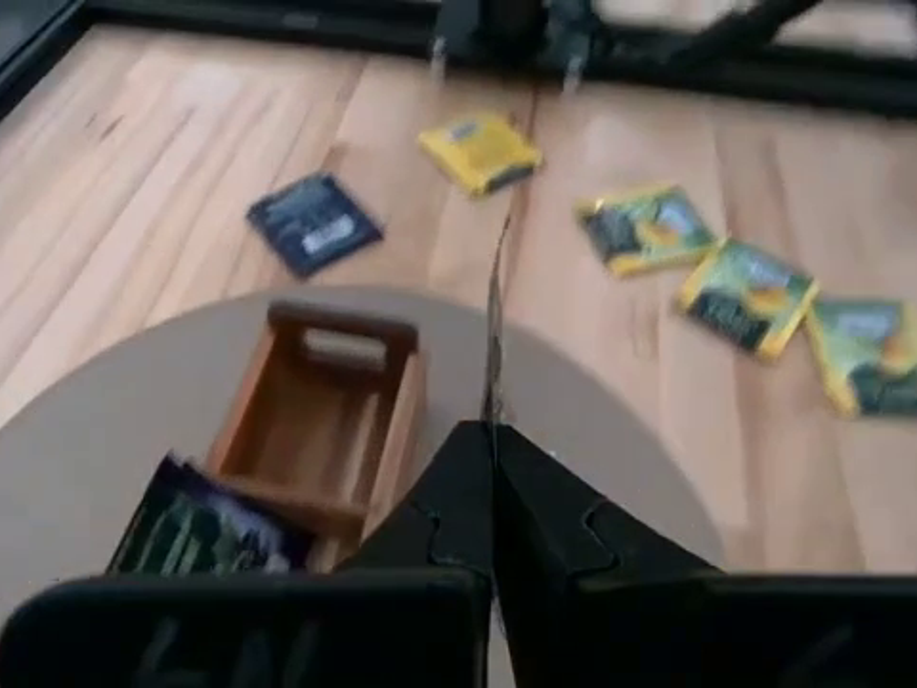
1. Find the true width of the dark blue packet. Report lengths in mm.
65
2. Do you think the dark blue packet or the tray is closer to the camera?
tray
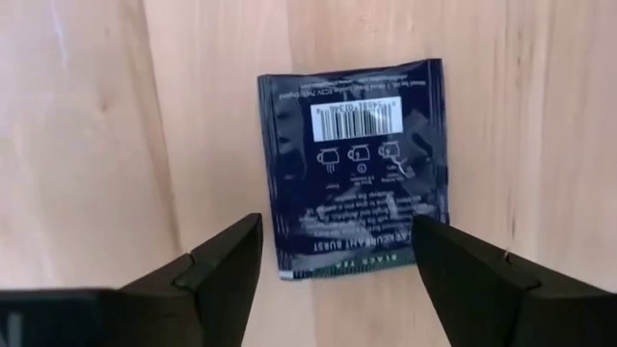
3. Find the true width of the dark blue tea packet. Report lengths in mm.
64
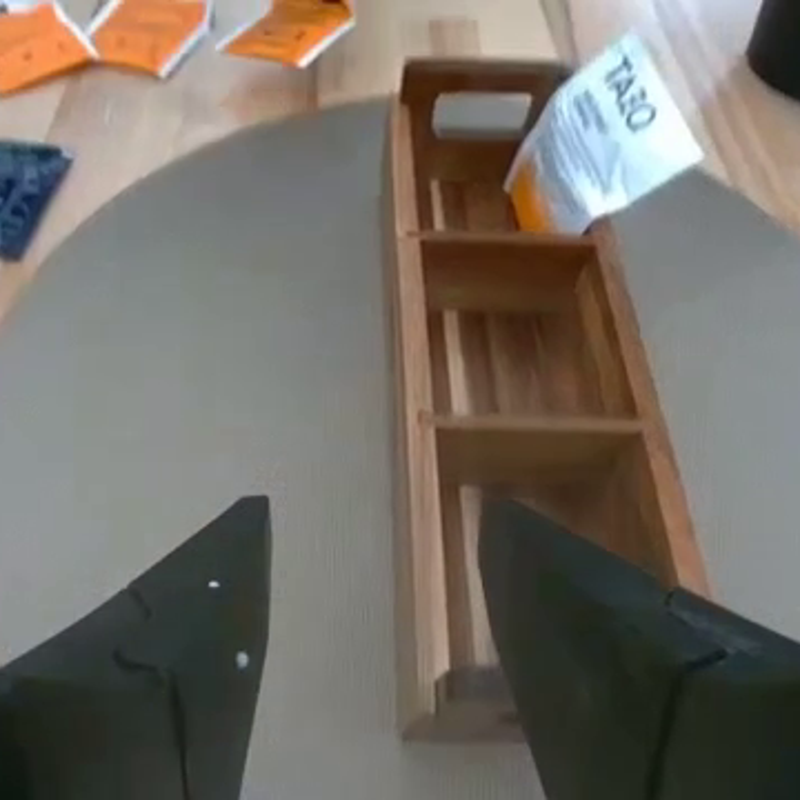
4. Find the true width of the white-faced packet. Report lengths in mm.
76
